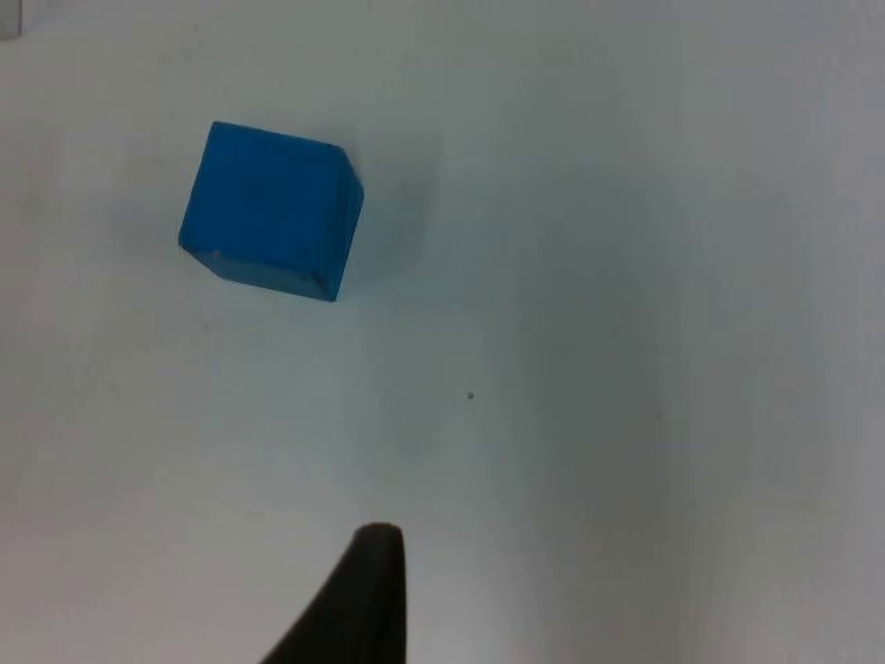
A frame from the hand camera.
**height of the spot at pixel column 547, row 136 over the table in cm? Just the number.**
0.0

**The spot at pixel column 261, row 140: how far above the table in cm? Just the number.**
5.0

